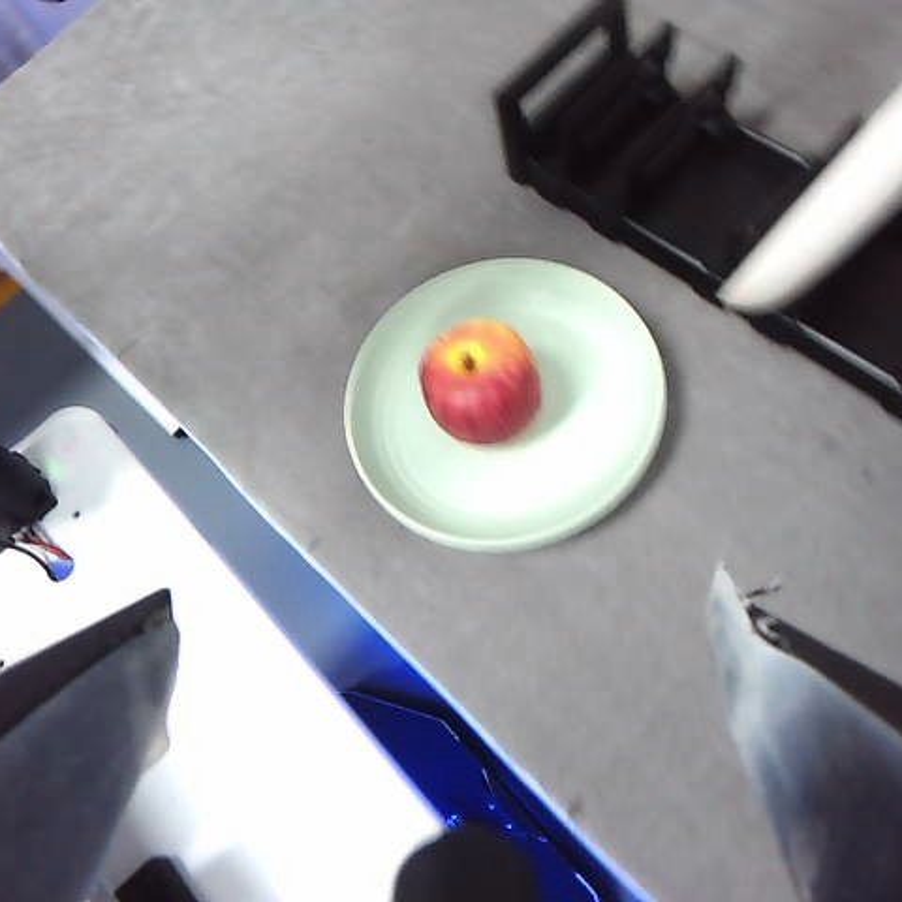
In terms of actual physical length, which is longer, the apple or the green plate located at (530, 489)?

The green plate

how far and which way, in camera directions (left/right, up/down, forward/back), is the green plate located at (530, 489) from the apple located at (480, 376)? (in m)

0.033 m right, then 0.066 m down, then 0.038 m forward

